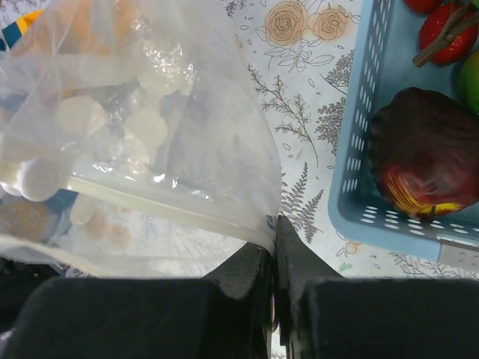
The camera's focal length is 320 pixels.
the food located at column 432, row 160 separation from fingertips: 10.2 centimeters
